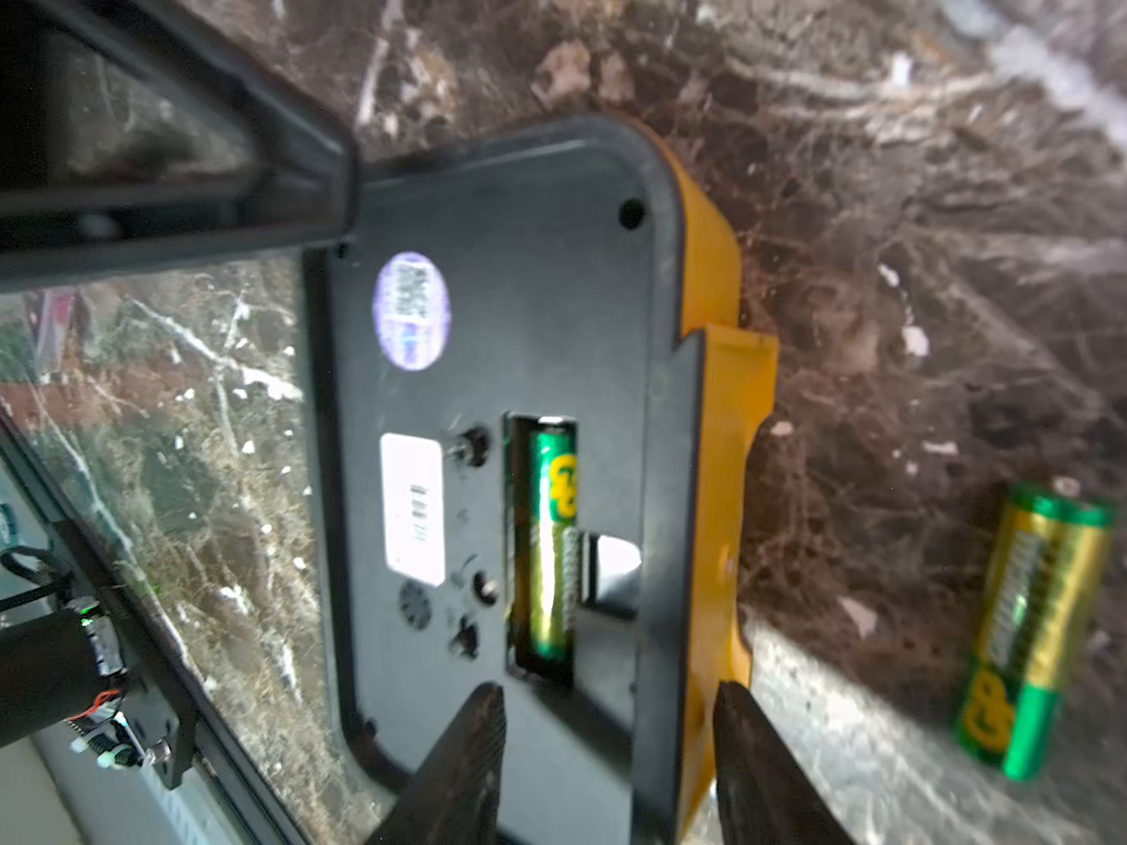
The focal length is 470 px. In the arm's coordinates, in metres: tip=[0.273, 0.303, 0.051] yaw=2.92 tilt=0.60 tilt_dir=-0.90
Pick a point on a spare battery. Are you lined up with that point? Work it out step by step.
Spare battery: pixel (1032, 629)
Going straight down, the gripper lands at: (606, 704)
Error right in the image ~ 0.069 m
Error up in the image ~ 0.023 m
Image right, in the arm's axes = (cos(yaw), sin(yaw)) = (cos(2.92), sin(2.92)) = (-0.976, 0.220)
Image up, in the arm's axes = (-sin(yaw), cos(yaw)) = (-0.220, -0.976)
Move = error right * image right + error up * image up = 0.069 * (-0.976, 0.220) + 0.023 * (-0.220, -0.976) = (-0.072, -0.007) m
Goal = tip + move = (0.273, 0.303) + (-0.072, -0.007) = (0.201, 0.296) m
Distance to move = sqrt((-0.072)**2 + (-0.007)**2) = 0.072 m
Lined up (within 0.02 m)? 0.072 >= 0.02, so no
